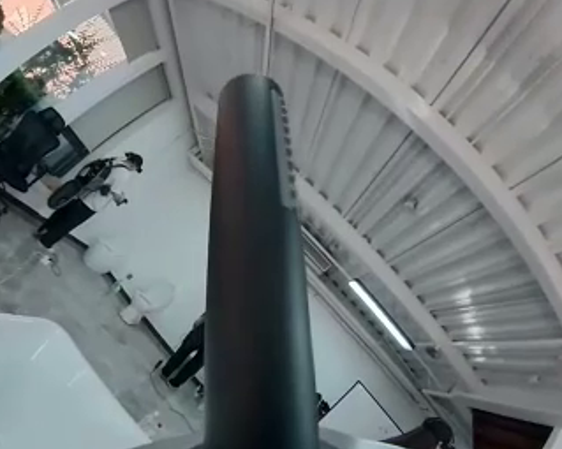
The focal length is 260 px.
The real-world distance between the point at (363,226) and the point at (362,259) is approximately 39 cm.
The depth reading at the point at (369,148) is 235 cm.
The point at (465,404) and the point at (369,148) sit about 345 cm from each other.
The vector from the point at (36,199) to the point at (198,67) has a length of 278 cm.
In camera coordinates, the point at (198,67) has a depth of 348 cm.
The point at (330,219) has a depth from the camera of 320 cm.
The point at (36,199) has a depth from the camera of 285 cm.
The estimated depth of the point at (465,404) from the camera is 268 cm.
